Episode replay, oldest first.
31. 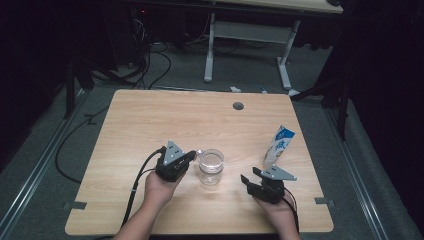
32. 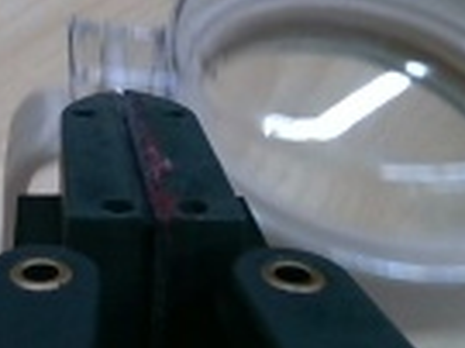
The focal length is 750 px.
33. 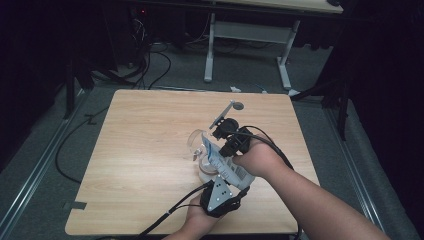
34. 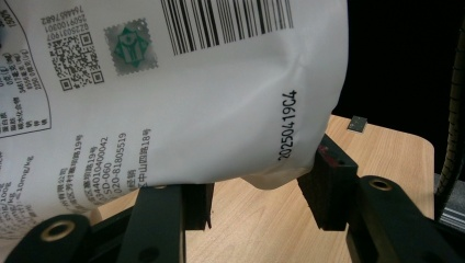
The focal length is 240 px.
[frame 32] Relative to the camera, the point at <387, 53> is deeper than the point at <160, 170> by 8.1 centimeters.
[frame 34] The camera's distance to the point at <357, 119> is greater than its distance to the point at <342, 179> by 28.9 centimeters.
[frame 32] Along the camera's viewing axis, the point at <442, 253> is 11.2 centimeters out.
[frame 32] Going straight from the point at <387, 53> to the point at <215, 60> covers 3.9 centimeters.
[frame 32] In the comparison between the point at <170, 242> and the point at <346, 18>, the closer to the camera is the point at <170, 242>.
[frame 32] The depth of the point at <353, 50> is 17.2 centimeters.
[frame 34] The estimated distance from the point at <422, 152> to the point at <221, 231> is 26.7 centimeters.
